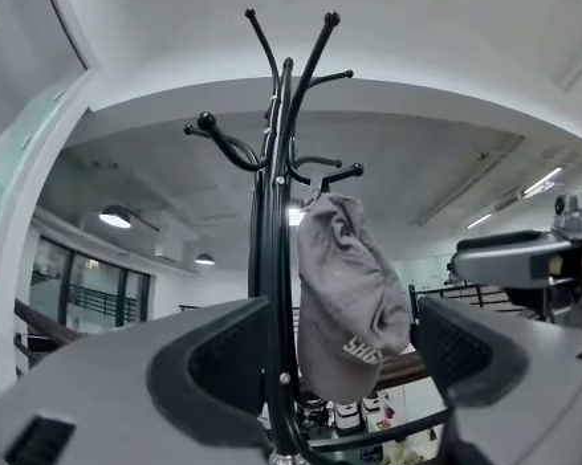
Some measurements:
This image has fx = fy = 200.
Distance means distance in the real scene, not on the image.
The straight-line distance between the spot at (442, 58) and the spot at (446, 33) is 13.3 in.
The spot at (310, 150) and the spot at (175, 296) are 237.8 in apart.
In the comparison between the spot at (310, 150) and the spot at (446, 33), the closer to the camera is the spot at (446, 33).
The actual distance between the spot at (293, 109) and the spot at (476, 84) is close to 54.8 in.
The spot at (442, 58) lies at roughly 27.9 in from the camera.
